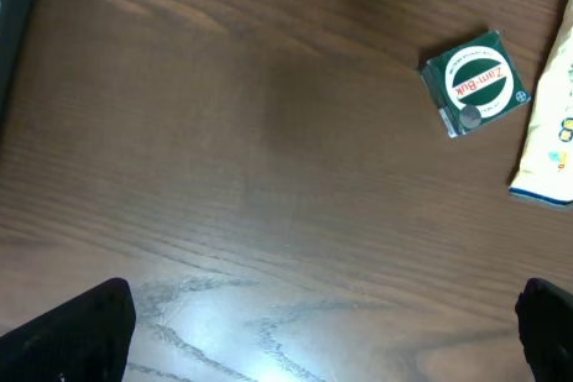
(1) Is the green pack neither left of the centre nor in the exact middle of the photo?
Solution: yes
(2) Ignoring the half of the frame that the green pack is in, which half remains to look at, left or right?
Solution: left
